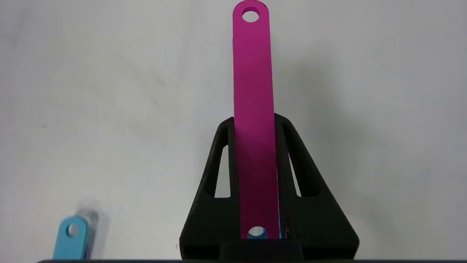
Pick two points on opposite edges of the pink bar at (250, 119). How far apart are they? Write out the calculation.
Real size ~ 2.0 cm
Edges: (234, 120), (274, 118)
Size in pixels = sqrt((274 - 234)**2 + (120 - 118)**2) = 40 px
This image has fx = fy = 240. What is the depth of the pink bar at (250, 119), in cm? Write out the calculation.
Depth = focal length * real size / size in pixels = 240 * 2.0 / 40 = 12.0 cm
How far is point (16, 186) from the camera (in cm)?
18.8
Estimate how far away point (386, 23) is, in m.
0.20
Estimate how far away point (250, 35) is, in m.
0.13
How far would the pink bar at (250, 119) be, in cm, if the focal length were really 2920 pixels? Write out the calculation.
Depth = focal length * real size / size in pixels = 2920 * 2.0 / 40 = 146.0 cm
